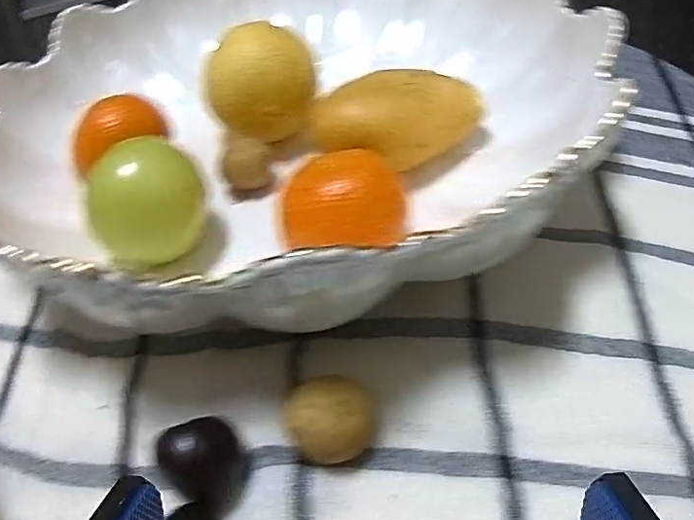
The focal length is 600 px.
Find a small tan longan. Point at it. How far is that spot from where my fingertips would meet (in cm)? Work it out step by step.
Where the fingertips would meet: at (376, 480), depth ≈ 12.9 cm
Small tan longan: at (329, 420), depth ≈ 16.6 cm
Ahead = object depth - fingertip depth = 16.6 - 12.9 = 3.7 cm
Right of the fingertips ≈ -1.3 cm
Down from the fingertips ≈ -0.7 cm
Total distance = √(ahead² + right² + down²) = √(3.7² + (-1.3)² + (-0.7)²) = 4.0 cm
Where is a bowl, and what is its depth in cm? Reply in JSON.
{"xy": [558, 35], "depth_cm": 23.9}
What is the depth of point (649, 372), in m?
0.188
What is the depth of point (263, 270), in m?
0.134
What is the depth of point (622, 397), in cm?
18.3
